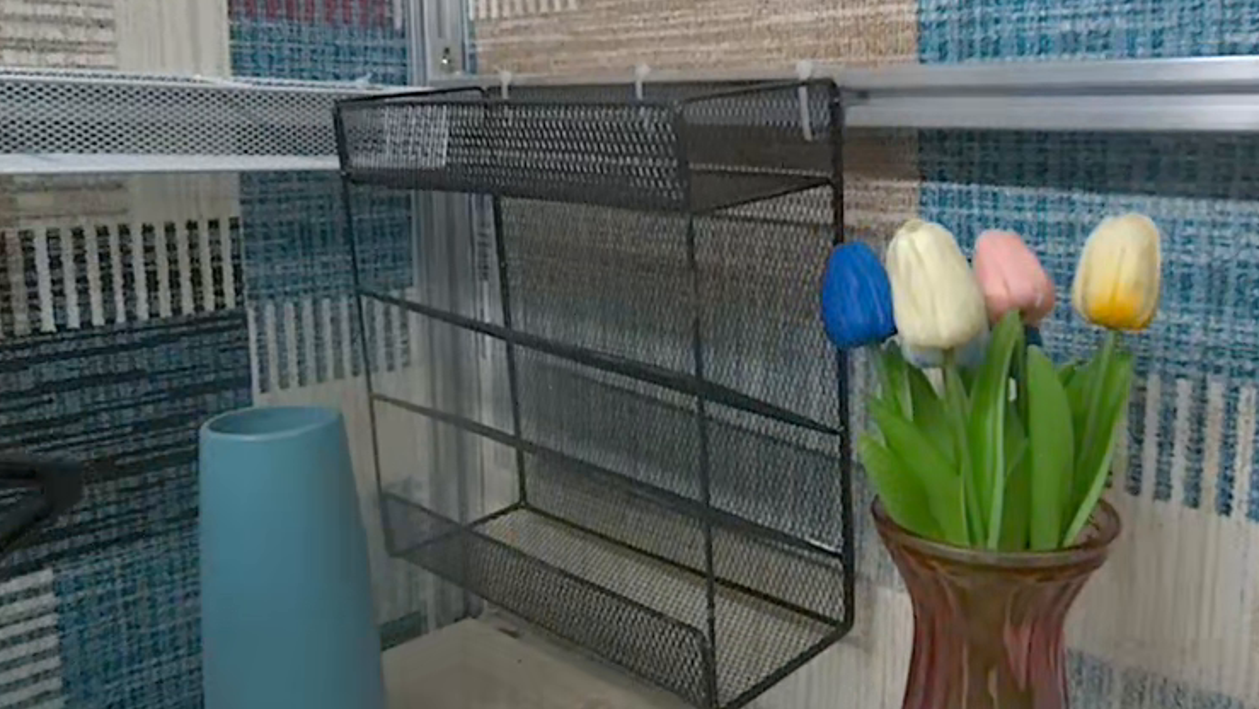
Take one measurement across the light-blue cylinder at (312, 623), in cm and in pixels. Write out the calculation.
True size: about 8.8 cm
Edge pixels: (201, 634), (374, 618)
Size in the image = sqrt((374 - 201)^2 + (634 - 618)^2) = 174 px
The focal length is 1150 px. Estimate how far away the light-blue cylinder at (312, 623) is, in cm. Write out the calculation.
Distance from the camera = focal length * true size / size in the image = 1150 * 8.8 / 174 = 58.2 cm
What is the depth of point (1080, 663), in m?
0.619
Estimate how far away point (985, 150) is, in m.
0.618
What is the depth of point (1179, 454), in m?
0.572
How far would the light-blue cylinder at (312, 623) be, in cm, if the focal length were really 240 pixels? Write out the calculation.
Distance from the camera = focal length * true size / size in the image = 240 * 8.8 / 174 = 12.1 cm
